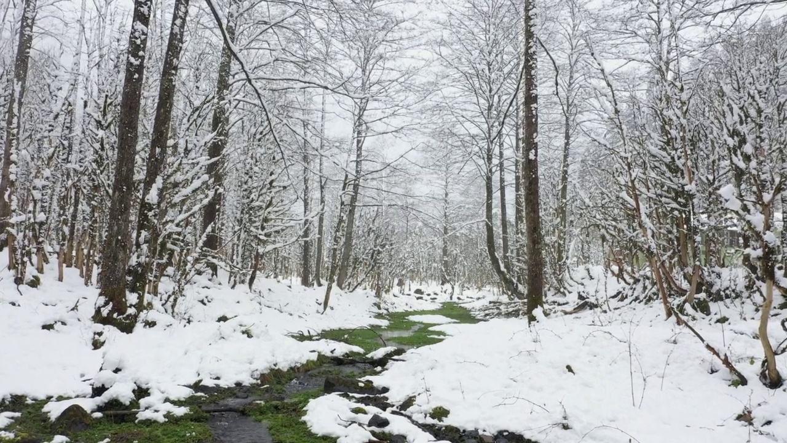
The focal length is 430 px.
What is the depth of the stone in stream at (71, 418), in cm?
398.6
